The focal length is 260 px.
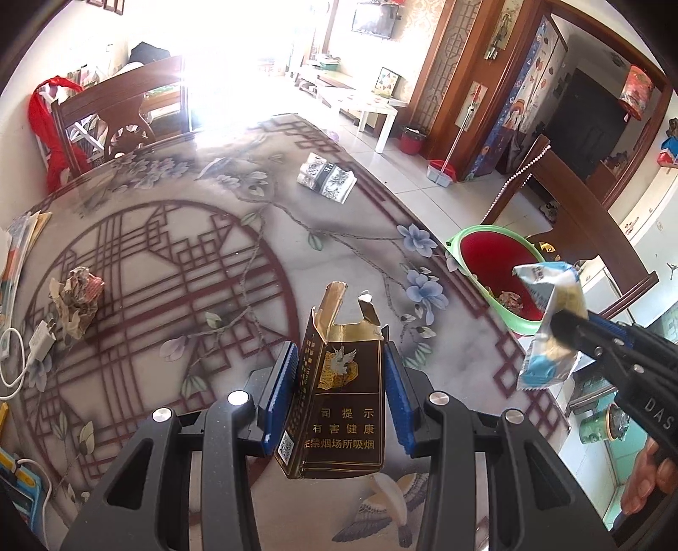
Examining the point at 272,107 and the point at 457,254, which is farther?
the point at 272,107

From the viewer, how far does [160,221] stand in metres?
0.300

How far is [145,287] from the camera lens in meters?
0.244

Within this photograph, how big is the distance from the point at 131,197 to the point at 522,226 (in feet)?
8.886

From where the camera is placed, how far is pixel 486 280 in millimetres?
538

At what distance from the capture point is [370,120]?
2242mm

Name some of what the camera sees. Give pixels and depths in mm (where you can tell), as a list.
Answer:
- brown cigarette pack (341, 396): 100 mm
- table (237, 237): 309 mm
- wooden chair (589, 221)

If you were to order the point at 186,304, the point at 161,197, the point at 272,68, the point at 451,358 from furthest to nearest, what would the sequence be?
the point at 272,68, the point at 161,197, the point at 451,358, the point at 186,304

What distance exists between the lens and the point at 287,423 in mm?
96

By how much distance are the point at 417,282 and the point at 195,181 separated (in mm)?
379

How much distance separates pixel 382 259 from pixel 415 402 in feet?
0.880

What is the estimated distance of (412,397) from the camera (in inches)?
3.11

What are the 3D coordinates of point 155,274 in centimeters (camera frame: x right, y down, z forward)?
(-22.0, -1.4, 25.6)

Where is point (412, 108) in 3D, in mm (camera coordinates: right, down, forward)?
(726, -1763, 2086)

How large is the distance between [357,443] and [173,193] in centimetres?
41.9

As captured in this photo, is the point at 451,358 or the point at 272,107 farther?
the point at 272,107

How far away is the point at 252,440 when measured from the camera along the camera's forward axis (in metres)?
0.062

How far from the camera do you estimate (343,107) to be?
1643 mm
